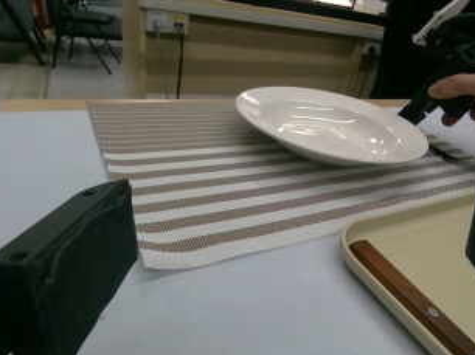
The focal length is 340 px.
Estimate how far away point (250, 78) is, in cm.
171.1
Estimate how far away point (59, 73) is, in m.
2.700
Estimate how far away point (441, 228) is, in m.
0.273
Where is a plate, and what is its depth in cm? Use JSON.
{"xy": [332, 129], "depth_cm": 42.2}
